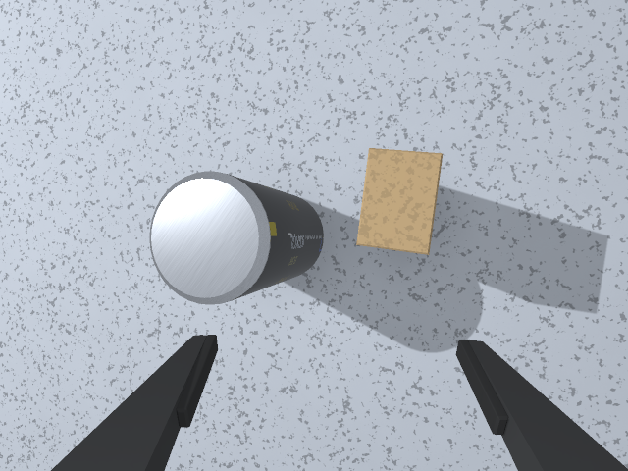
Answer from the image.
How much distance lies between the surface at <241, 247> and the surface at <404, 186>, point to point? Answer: 8.1 cm.
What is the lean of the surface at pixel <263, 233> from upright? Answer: 46°.
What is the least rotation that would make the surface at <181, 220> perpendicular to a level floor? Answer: 90°.
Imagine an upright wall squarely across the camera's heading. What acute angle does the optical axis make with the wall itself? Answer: 14°.
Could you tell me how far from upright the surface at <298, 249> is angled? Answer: 0°.
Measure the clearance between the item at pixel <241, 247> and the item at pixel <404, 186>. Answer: 3.9 cm.
